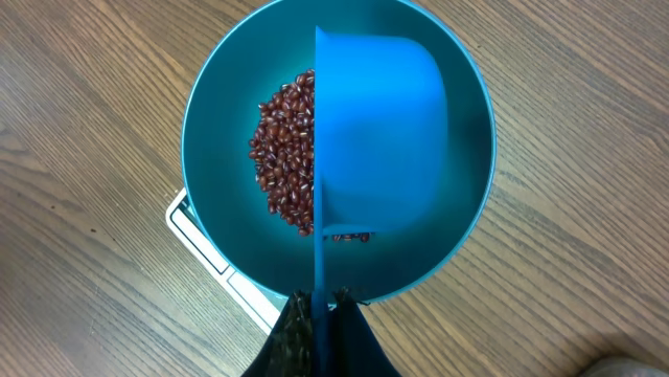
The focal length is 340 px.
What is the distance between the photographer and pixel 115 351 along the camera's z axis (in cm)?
31.8

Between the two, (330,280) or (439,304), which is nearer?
(330,280)

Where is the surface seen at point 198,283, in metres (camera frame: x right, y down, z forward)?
(-0.120, 0.086, 0.302)

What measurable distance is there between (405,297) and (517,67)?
199 mm

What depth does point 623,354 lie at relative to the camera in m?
0.249

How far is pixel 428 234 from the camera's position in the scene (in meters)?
0.198

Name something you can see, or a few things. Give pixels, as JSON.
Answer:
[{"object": "small blue scoop", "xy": [382, 137]}]

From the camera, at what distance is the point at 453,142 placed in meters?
0.196

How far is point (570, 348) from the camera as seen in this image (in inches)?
10.01

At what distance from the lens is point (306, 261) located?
0.218 m

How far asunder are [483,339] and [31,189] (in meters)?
0.434

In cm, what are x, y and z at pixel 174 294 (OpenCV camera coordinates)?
(-14.3, 9.8, 30.6)

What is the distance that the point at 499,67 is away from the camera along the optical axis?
10.13 inches

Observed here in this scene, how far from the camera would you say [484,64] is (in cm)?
25.9

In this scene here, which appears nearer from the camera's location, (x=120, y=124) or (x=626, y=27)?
(x=626, y=27)

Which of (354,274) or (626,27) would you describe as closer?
(354,274)

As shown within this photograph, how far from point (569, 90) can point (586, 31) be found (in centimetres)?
4.4

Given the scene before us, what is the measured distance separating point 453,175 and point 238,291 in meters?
0.193
